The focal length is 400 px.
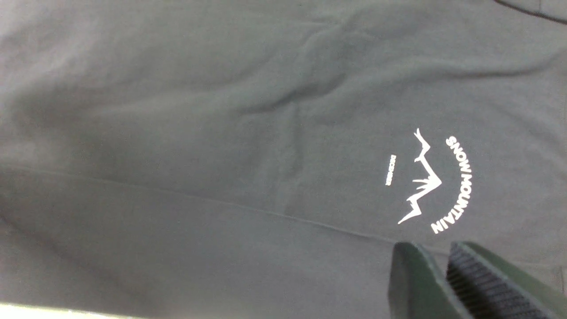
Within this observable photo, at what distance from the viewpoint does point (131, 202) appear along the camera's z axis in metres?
0.35

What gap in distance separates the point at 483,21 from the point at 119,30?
35.8 centimetres

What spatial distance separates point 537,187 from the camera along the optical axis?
36.5 cm

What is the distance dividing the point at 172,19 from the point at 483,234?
0.35 metres

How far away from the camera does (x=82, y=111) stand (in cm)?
37.0

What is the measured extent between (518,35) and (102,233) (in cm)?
43.4

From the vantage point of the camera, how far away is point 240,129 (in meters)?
0.37

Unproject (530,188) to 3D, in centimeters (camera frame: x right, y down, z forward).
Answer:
(21.6, 1.9, 36.5)

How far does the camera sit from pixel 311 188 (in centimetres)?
36.0

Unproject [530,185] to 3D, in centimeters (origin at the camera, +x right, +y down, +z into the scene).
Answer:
(21.7, 1.7, 36.6)

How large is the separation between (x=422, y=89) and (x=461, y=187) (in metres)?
0.10

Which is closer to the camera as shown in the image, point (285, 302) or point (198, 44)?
point (285, 302)

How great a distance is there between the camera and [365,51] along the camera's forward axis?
0.39 m

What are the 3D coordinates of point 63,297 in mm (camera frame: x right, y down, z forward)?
(-188, 108, 333)

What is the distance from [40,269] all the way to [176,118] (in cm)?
17.1

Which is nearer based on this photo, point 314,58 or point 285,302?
point 285,302

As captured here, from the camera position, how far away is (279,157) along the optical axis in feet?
1.20

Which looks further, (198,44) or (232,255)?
(198,44)

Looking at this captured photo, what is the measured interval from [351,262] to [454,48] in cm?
23.1

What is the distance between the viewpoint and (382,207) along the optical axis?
1.174 ft

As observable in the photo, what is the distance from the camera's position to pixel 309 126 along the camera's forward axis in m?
0.37
